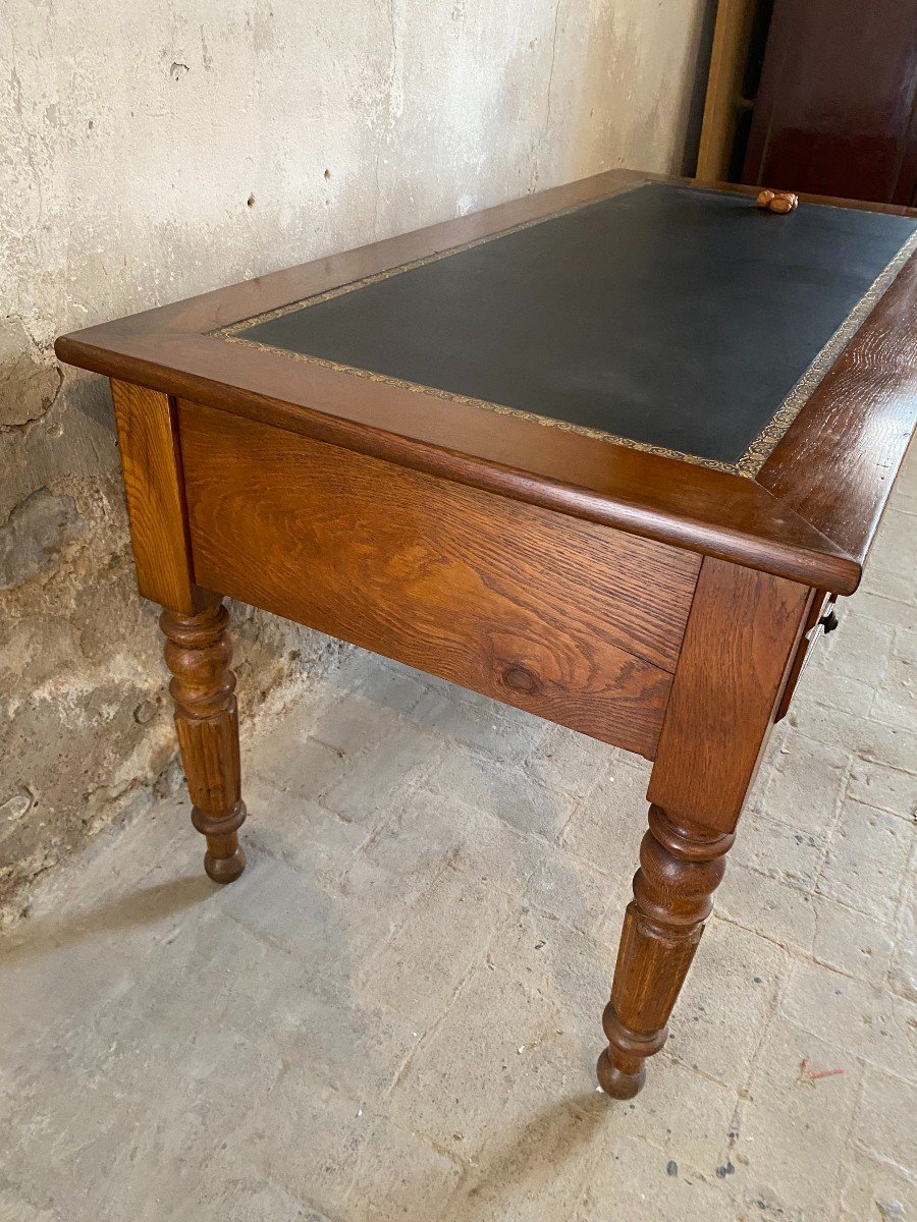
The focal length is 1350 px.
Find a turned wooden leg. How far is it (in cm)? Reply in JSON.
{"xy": [208, 731], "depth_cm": 204.3}
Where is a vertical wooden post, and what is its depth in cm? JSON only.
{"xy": [697, 795], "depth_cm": 159.0}
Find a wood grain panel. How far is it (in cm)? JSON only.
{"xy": [440, 574], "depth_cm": 163.4}
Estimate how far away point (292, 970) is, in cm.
211.8
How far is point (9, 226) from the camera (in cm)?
174.6
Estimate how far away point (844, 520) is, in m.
1.41
